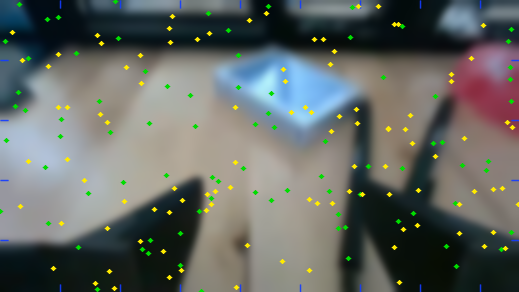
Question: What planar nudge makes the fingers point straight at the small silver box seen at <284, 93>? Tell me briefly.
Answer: About 8 mm right and 25 mm up.

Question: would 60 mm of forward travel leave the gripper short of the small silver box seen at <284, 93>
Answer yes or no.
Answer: yes

